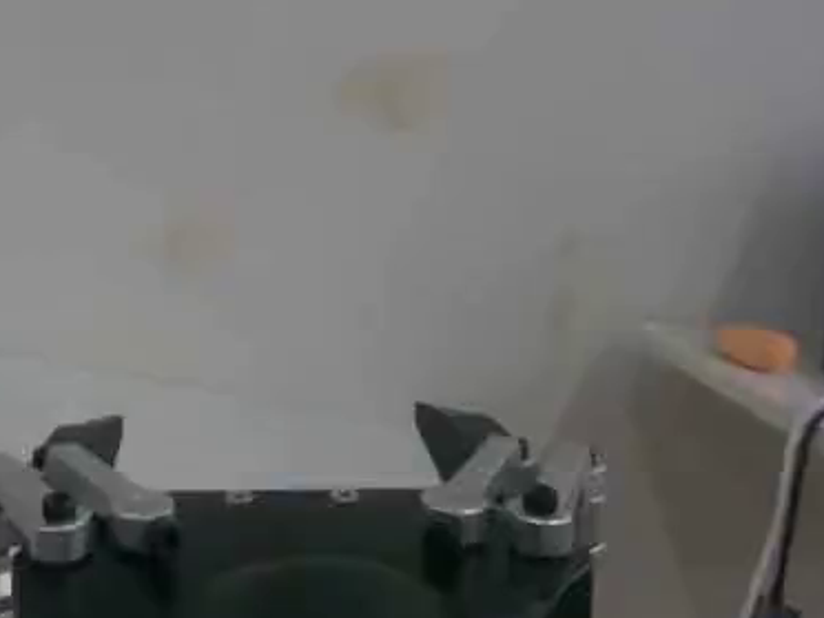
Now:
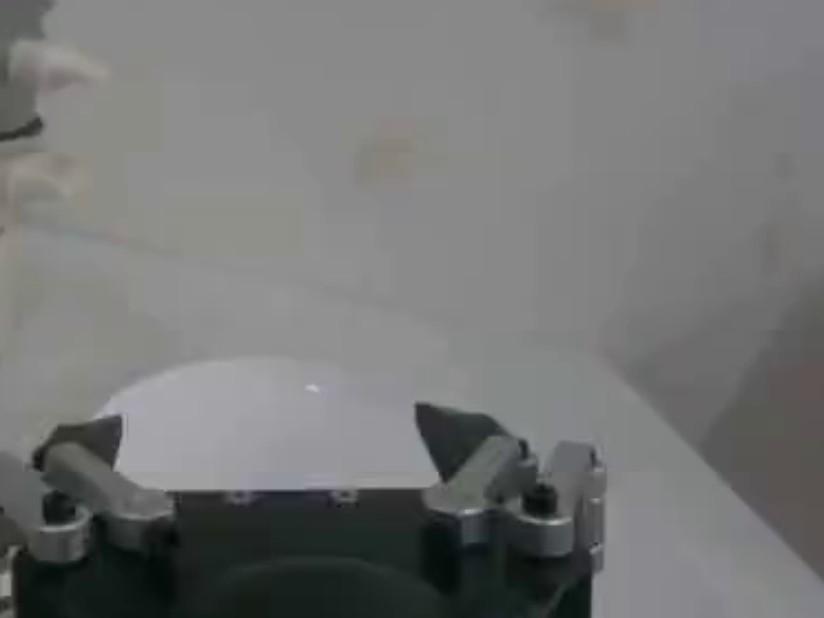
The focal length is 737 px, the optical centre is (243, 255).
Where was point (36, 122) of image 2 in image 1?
out of view
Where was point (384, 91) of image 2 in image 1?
[191, 178]
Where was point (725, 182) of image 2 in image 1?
[515, 260]
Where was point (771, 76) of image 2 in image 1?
[548, 162]
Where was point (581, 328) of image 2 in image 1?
[395, 402]
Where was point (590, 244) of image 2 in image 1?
[397, 321]
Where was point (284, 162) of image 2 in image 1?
[97, 248]
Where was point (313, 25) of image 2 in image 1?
[118, 114]
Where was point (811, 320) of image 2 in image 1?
[602, 386]
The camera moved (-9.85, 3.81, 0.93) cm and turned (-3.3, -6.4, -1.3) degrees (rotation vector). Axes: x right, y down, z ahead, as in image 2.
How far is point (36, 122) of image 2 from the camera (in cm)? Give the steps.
Match in image 1: out of view, so can't triangulate
Depth ~ 40.7 cm
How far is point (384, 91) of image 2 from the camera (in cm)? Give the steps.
Match in image 1: (191, 178)
Lens distortion: small
With the camera's turn undone = (191, 178) rotated by (3.3, 6.4, 1.3) degrees = (276, 135)
Shift in x = 276 - 384 = -108 px
Pixels from centre = 276 - 243 = 33 px
Depth = (focal length * move right - pixels from centre * move ahead) / shift = (737 * (-9.85) - 33 * 0.93) / (-108) = (-7259.45 - 30.69) / (-108) = -7290.14 / (-108) = 67.5 cm
